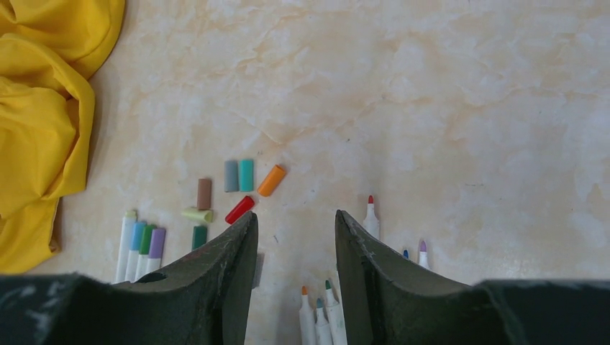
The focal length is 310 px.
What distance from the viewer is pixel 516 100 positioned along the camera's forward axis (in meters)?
0.23

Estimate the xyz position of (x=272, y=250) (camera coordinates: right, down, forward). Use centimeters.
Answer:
(-3.0, 7.0, 28.5)

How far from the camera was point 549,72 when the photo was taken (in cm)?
22.3

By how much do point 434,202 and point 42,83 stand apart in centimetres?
45.6

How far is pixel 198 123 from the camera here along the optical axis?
1.093ft

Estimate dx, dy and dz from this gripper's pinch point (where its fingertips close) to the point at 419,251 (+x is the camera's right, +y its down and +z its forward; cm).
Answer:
(9.3, 3.9, 9.2)

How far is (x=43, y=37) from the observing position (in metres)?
0.38

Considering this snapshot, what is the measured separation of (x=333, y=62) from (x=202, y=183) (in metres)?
0.17

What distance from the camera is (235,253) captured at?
0.311 feet

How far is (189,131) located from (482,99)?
0.28m

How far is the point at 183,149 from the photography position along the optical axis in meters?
0.34

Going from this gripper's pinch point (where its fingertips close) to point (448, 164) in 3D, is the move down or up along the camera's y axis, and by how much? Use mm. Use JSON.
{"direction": "up", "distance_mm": 28}

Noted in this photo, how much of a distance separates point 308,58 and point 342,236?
0.728 ft

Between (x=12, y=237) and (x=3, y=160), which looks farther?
(x=12, y=237)

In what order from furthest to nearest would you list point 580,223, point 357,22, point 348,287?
point 357,22, point 580,223, point 348,287

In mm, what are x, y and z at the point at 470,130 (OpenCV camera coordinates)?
(127, -34, 237)

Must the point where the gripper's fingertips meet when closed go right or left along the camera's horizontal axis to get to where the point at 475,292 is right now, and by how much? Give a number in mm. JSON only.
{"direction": "right", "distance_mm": 24}

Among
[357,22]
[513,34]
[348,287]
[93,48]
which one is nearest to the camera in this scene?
[348,287]

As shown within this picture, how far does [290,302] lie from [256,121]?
6.82 inches

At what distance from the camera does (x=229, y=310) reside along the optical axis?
3.39 inches

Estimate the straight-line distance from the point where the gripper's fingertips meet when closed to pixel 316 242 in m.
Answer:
0.13

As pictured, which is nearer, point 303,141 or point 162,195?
point 303,141

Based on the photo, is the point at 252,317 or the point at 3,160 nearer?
the point at 252,317

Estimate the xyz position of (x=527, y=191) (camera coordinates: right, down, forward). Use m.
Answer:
(0.159, 0.012, 0.220)

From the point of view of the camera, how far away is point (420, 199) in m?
0.24

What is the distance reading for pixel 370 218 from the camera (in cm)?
25.1

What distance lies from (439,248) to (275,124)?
17.9cm
